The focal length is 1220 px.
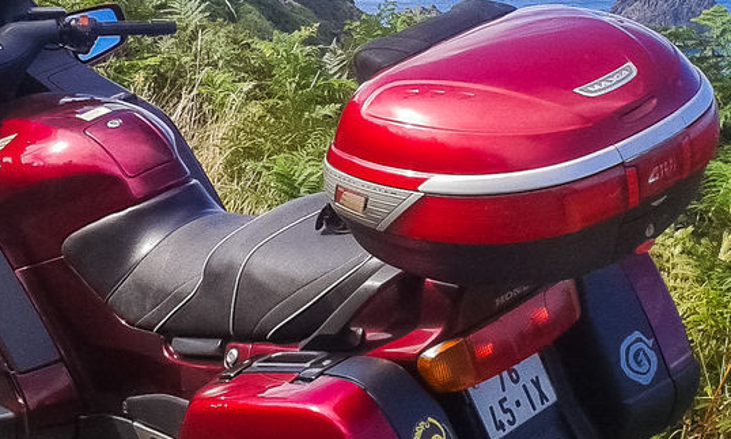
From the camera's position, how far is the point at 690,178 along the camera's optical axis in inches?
84.3

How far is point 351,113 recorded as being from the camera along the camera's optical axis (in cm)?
217

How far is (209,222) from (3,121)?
0.72 m

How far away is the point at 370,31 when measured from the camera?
6.29m

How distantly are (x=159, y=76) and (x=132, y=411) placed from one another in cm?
421

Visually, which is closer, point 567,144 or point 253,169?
point 567,144

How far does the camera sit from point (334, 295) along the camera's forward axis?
2.35 metres

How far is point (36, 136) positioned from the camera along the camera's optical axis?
310 cm

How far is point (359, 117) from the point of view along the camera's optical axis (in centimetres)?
214

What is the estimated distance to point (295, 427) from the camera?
2.20 m

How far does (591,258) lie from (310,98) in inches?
164

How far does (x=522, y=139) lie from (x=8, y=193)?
5.52ft

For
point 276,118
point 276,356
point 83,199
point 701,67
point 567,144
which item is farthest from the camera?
point 276,118

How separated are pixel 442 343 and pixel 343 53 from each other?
15.0 ft

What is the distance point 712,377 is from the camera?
370cm

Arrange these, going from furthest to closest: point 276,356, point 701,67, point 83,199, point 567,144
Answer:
1. point 701,67
2. point 83,199
3. point 276,356
4. point 567,144

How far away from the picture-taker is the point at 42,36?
10.8ft

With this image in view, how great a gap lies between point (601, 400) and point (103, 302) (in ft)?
4.11

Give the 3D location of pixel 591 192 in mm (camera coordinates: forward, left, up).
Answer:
(1964, -363, 45)

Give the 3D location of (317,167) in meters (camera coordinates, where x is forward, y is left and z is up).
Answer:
(4.92, 0.20, 0.21)

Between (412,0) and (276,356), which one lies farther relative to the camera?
(412,0)

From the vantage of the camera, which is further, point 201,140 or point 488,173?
point 201,140

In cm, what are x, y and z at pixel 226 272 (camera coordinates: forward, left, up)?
(260, 30, -11)
